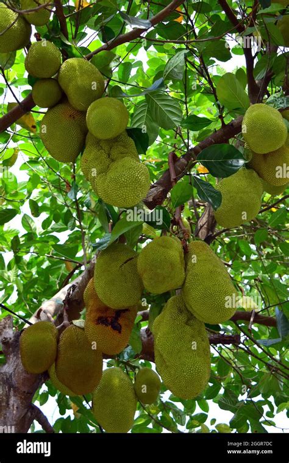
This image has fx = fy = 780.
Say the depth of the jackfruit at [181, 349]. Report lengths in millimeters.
3017
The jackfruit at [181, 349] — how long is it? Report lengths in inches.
15.7
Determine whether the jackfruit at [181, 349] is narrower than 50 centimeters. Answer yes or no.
Yes.
